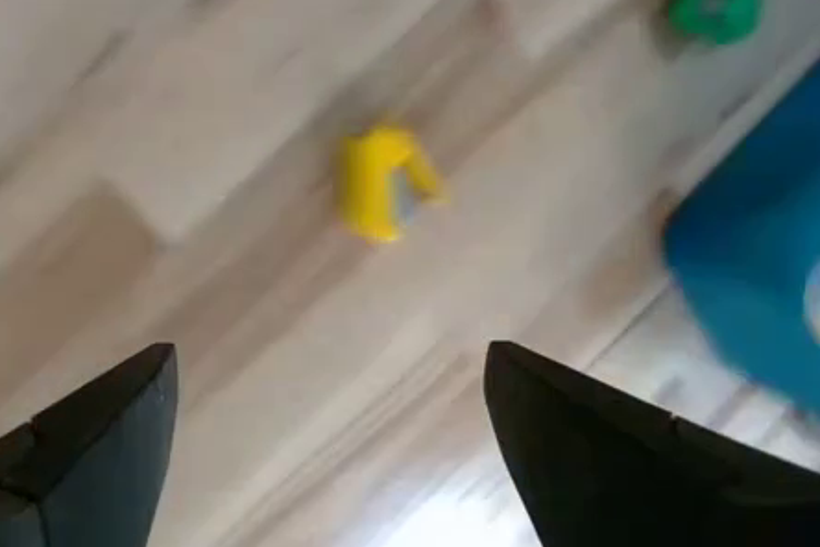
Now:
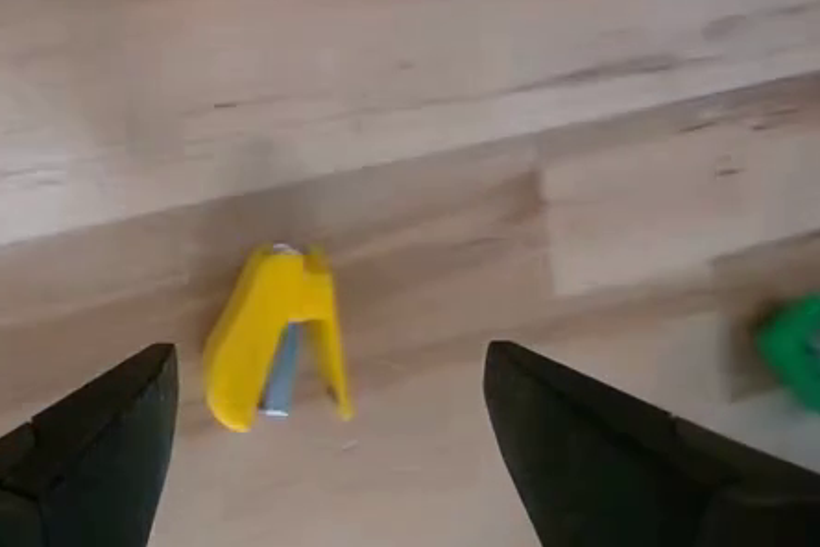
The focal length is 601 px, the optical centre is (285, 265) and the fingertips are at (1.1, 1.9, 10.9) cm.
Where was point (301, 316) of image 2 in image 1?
[397, 158]
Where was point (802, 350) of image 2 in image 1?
[700, 10]
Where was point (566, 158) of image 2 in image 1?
out of view
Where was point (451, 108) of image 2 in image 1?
out of view
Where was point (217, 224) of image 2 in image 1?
[320, 130]
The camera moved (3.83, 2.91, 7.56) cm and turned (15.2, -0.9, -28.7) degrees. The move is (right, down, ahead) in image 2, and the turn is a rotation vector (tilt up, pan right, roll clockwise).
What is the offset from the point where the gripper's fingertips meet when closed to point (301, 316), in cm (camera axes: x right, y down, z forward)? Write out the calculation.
In image 1: (397, 158)
Lens distortion: small
Without the rotation = (397, 158) rotated by (-15.2, 0.9, 28.7) degrees = (405, 382)
Parallax in x = 405 - 301 = 104 px
Pixels from centre = 405 - 285 = 120 px
Depth = (focal length * move right - pixels from centre * move ahead) / parallax = (601 * 3.83 - 120 * 7.56) / 104 = (2301.83 - 907.2) / 104 = 1394.63 / 104 = 13.4 cm
Right of the camera = (x - centre x) * depth / focal length = (301 - 285) * 13.4 / 601 = 0.4 cm
Down from the camera = (y - centre y) * depth / focal length = (316 - 265) * 13.4 / 601 = 1.1 cm
Offset = (right, down, depth) - fingertips = (0.4, 1.1, 13.4) - (1.1, 1.9, 10.9) = (-0.7, -0.8, 2.5) cm
Between the fingers? no
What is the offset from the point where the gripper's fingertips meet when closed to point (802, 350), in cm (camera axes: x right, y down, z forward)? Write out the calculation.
In image 1: (700, 10)
Lens distortion: small
Without the rotation = (700, 10) rotated by (-15.2, 0.9, 28.7) degrees = (734, 397)
Parallax in x = 734 - 802 = -68 px
Pixels from centre = 734 - 285 = 449 px
Depth = (focal length * move right - pixels from centre * move ahead) / parallax = (601 * 3.83 - 449 * 7.56) / (-68) = (2301.83 - 3394.44) / (-68) = -1092.61 / (-68) = 16.1 cm
Right of the camera ≈ 14.1 cm
Down from the camera ≈ 2.3 cm
Offset = (right, down, depth) - fingertips = (14.1, 2.3, 16.1) - (1.1, 1.9, 10.9) = (13.0, 0.4, 5.2) cm
Between the fingers? no
